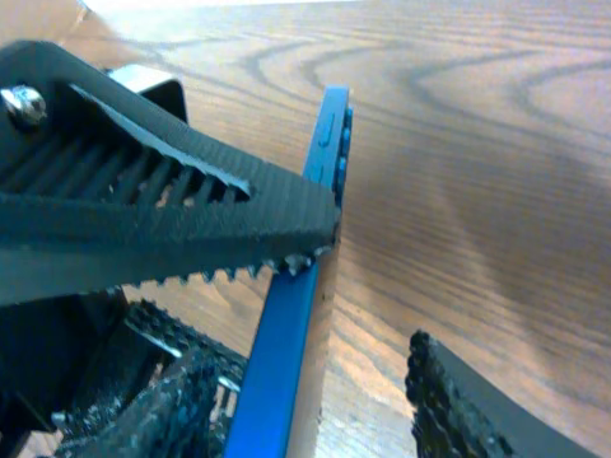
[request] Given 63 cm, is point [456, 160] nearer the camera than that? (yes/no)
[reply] yes
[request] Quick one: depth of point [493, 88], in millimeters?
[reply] approx. 317 mm
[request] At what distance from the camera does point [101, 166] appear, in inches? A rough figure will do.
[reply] approx. 3 in
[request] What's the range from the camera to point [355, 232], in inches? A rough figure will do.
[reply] approx. 12 in
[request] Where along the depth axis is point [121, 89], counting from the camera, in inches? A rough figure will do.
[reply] approx. 3 in
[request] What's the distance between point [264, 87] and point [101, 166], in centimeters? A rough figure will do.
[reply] approx. 38 cm
